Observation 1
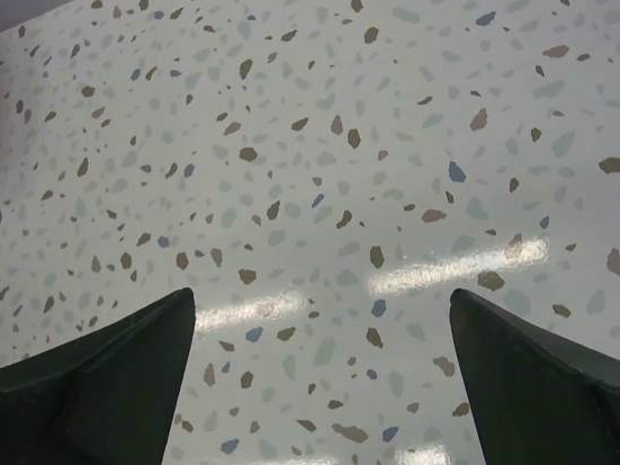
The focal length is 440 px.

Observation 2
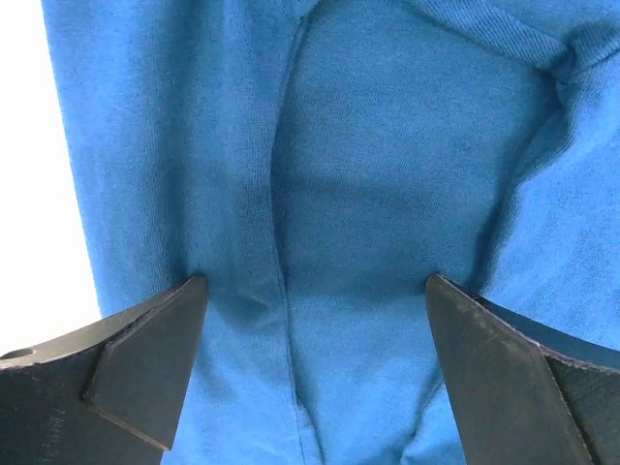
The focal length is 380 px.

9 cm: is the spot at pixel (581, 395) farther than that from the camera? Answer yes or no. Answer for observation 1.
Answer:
no
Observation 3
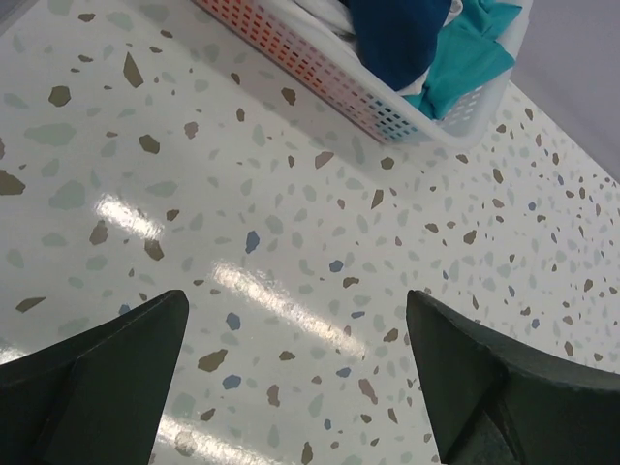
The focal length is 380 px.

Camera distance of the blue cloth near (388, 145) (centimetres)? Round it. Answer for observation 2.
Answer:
12 cm
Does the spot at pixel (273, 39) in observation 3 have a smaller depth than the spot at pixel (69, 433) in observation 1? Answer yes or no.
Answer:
no
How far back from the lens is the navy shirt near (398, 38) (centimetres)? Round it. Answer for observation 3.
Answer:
30 cm
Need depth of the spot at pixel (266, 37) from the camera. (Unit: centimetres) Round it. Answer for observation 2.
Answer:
10 cm
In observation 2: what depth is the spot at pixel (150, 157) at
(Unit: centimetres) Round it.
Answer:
12 cm
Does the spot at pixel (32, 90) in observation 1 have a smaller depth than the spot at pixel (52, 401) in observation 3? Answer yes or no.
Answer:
no
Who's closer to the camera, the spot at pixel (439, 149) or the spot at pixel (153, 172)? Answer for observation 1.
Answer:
the spot at pixel (439, 149)
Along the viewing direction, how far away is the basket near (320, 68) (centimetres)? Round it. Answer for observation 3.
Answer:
35 cm
